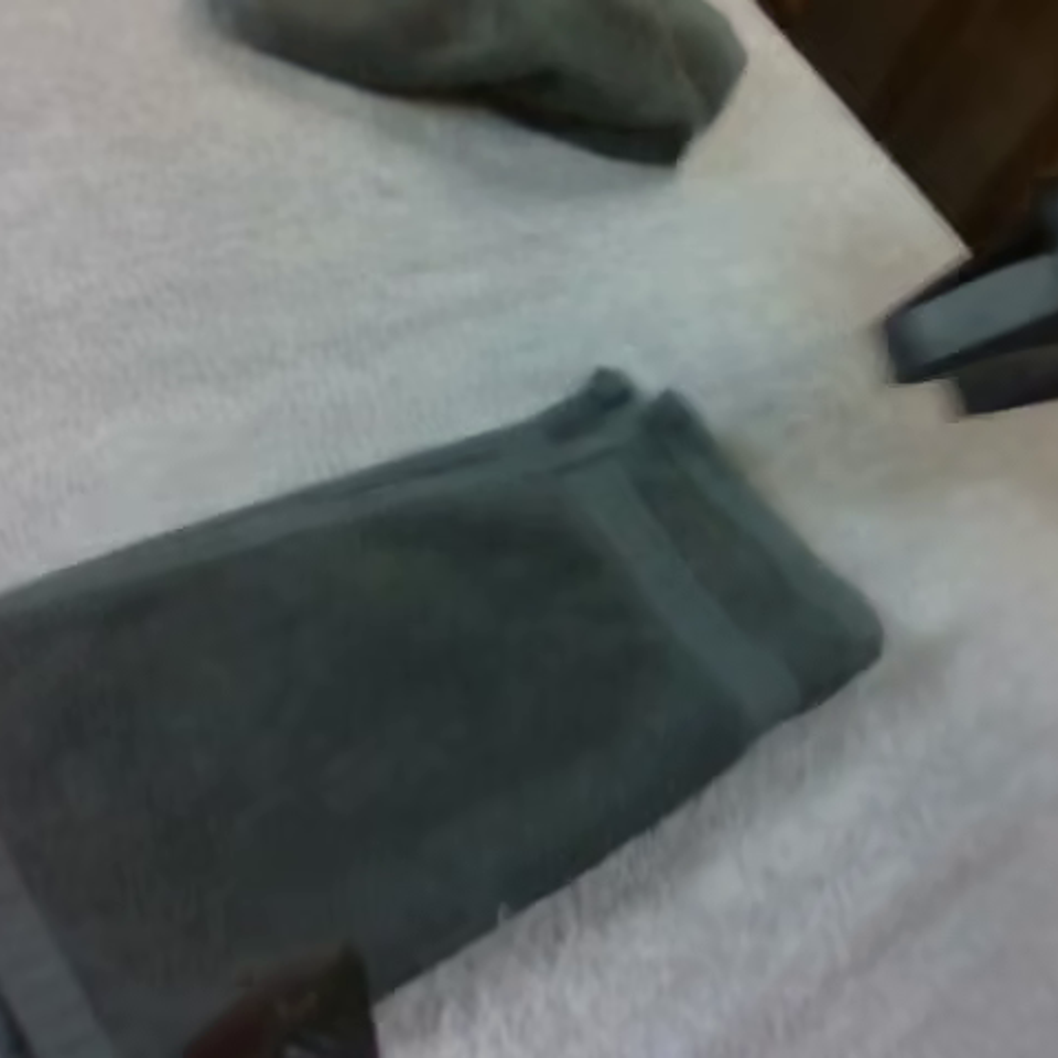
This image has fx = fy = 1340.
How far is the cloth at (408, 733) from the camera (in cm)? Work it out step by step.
Actual span ≈ 15.3 cm
Endpoints: (318, 488), (482, 932)
Apparent span = √((482 - 318)² + (932 - 488)²) = 473 px
Depth = focal length · actual span / apparent span = 1340 · 15.3 / 473 = 43.3 cm
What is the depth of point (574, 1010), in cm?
40.5
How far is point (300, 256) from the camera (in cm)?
48.9
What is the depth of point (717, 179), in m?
0.622
